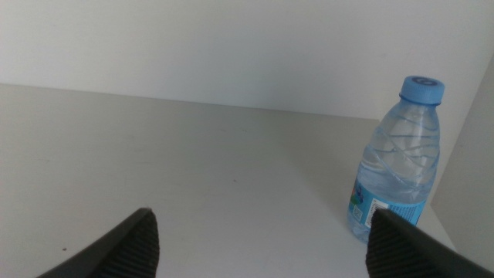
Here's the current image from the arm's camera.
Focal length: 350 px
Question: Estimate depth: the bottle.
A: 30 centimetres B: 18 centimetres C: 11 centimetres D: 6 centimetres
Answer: A

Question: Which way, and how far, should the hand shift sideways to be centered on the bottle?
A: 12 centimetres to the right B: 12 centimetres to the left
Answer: A

